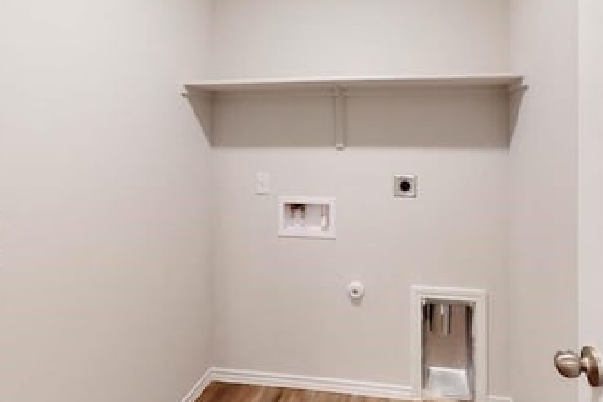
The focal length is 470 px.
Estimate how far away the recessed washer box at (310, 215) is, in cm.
245.1
